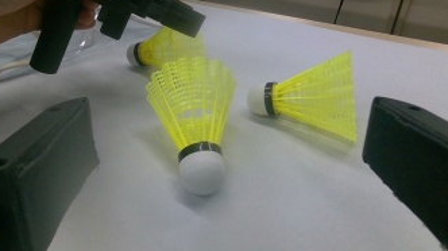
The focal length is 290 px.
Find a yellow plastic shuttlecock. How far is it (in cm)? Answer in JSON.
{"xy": [190, 85], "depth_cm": 18.9}
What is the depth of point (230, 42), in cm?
39.3
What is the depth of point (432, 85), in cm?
28.1
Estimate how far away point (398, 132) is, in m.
0.079
